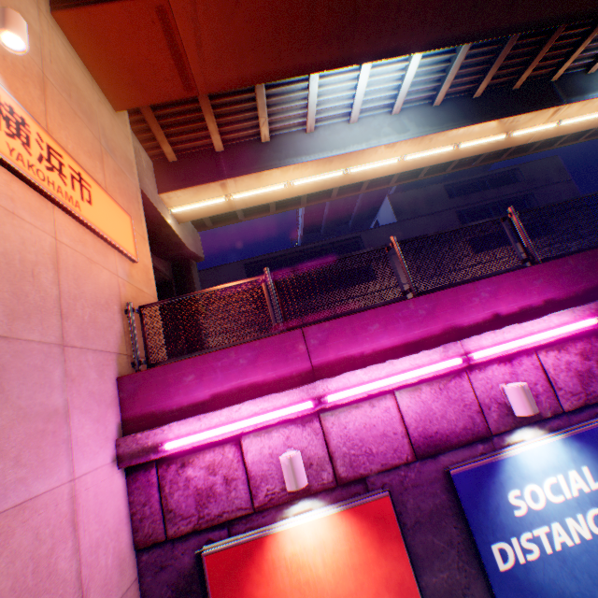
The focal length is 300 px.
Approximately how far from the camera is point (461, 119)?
39.0ft

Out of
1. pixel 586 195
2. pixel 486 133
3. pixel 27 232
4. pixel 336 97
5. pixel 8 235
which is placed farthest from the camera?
pixel 486 133

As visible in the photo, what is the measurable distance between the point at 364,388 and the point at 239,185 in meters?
9.66

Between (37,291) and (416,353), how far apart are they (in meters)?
5.04

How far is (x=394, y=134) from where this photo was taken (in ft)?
38.2

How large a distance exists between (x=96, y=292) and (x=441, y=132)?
42.5 ft

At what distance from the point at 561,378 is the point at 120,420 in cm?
675

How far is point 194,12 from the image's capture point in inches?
239

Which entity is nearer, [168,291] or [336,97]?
[336,97]

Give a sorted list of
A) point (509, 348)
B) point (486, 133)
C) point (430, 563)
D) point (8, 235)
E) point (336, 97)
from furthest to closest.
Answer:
point (486, 133) → point (336, 97) → point (509, 348) → point (430, 563) → point (8, 235)

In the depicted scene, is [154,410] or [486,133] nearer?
[154,410]

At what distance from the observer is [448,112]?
39.2 ft

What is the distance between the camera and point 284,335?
482cm

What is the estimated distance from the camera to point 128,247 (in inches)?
236

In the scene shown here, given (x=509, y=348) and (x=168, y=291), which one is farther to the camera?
(x=168, y=291)

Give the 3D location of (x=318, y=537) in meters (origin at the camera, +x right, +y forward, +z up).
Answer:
(0.25, 3.97, -3.17)

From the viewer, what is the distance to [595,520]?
409 centimetres

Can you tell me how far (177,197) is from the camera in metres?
11.1

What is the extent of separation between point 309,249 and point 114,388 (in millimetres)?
24455

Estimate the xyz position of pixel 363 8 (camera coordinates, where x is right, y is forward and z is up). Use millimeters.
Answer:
(1487, 6848, 6644)

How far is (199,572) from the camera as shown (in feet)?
12.7

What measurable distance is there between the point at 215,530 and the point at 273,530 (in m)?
0.82

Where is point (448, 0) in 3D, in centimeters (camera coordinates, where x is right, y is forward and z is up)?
(357, 716, 715)
